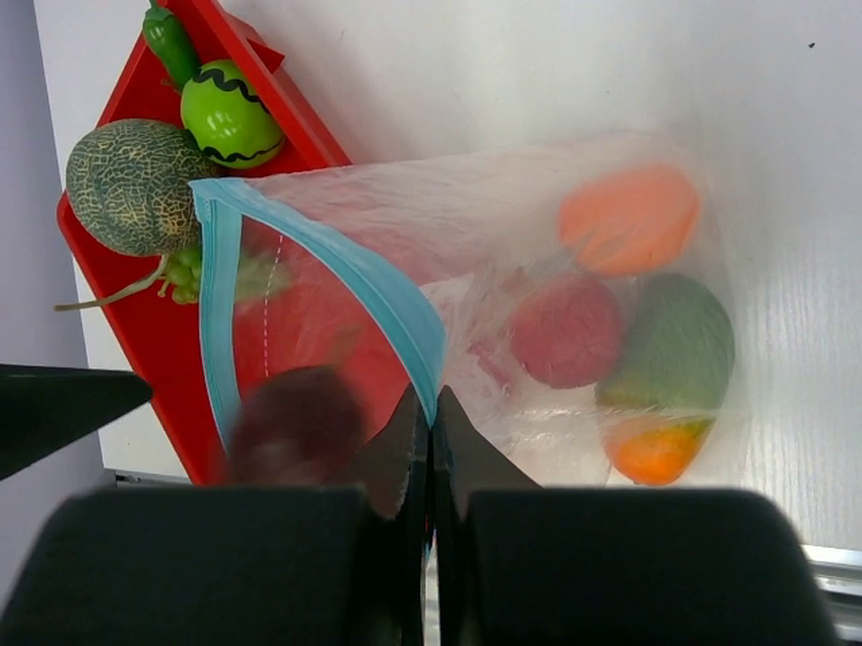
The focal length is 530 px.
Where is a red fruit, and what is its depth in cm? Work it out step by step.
Position in the image: (567, 329)
Endpoints: (536, 292), (604, 374)
Size in pixels = √((604 - 536)² + (374 - 292)²) = 107 px
Real size ≈ 6.5 cm
Depth = focal length × real size / size in pixels = 530 × 6.5 / 107 = 32.2 cm
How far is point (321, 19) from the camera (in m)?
0.436
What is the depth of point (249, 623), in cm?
3.0
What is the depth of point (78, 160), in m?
0.404
